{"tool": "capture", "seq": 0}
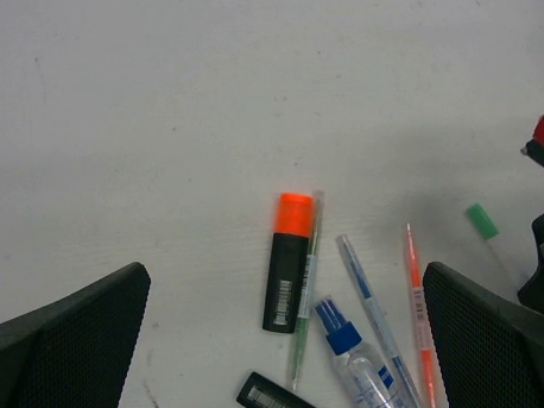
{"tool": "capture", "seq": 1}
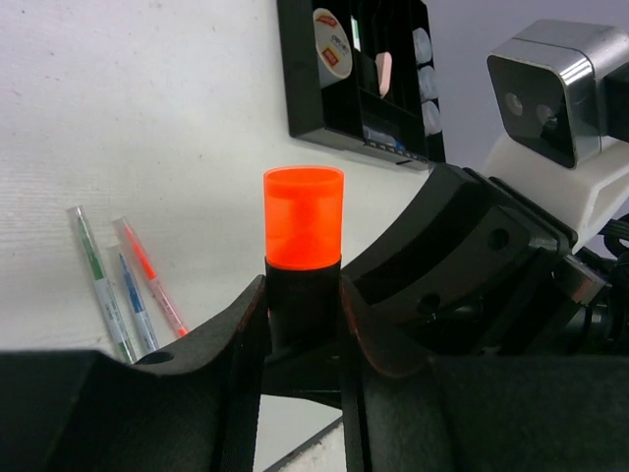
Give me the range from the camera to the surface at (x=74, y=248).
about 10.2 inches
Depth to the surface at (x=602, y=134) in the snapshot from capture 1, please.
about 4.8 inches
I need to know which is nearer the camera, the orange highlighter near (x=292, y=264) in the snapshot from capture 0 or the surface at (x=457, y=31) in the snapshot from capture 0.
the orange highlighter near (x=292, y=264) in the snapshot from capture 0
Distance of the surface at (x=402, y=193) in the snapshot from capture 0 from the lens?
about 14.8 inches
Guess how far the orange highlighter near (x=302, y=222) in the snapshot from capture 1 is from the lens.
about 4.8 inches
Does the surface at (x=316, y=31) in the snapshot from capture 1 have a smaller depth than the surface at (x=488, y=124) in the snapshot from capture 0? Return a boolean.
false
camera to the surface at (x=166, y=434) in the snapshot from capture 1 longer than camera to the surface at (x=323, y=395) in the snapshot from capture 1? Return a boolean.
false
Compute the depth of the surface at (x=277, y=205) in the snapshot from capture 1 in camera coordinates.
about 4.8 inches
